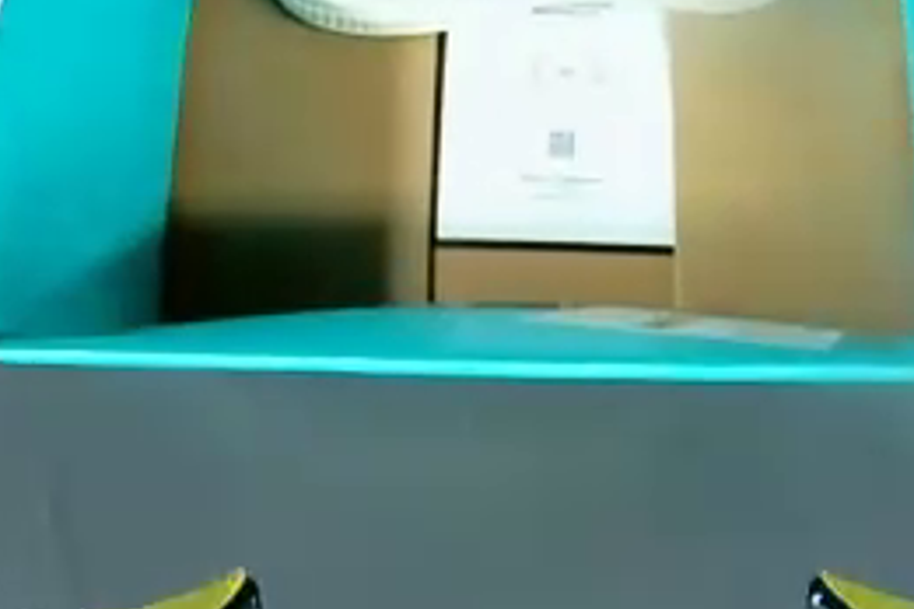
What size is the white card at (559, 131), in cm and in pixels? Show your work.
Actual size ≈ 11.0 cm
Opposite edges: (442, 131), (670, 131)
Apparent size = 670 − 442 = 228 px
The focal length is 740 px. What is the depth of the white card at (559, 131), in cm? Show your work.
Depth = focal length × actual size / apparent size = 740 × 11.0 / 228 = 35.7 cm
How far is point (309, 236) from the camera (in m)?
0.346
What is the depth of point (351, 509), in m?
0.350
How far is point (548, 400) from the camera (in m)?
0.350
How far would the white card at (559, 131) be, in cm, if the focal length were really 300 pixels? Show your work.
Depth = focal length × actual size / apparent size = 300 × 11.0 / 228 = 14.5 cm
